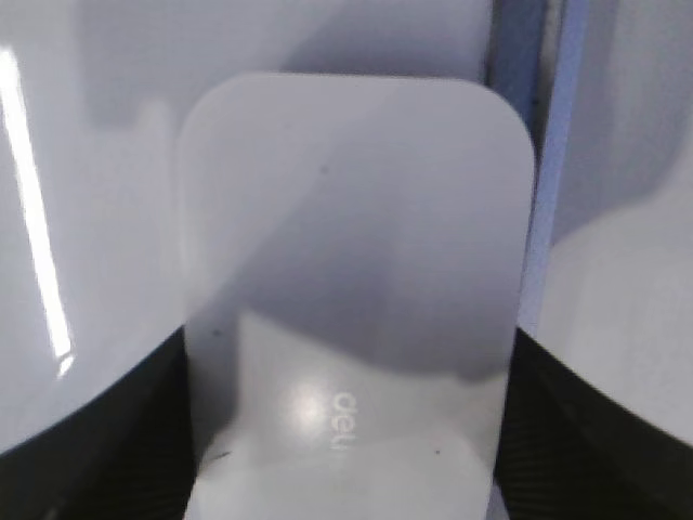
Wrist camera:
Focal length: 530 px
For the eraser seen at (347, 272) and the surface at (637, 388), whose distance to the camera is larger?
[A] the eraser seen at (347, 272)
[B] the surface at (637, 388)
[B] the surface at (637, 388)
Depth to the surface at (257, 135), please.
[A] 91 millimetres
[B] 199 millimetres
[A] 91 millimetres
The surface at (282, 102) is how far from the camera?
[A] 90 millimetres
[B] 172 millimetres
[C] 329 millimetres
[A] 90 millimetres
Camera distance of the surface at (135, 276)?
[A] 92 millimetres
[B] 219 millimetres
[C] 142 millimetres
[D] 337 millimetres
[C] 142 millimetres
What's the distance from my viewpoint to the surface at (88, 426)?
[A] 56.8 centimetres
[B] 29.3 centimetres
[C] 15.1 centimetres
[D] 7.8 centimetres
[D] 7.8 centimetres
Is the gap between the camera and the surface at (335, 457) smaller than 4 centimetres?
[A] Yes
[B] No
[B] No
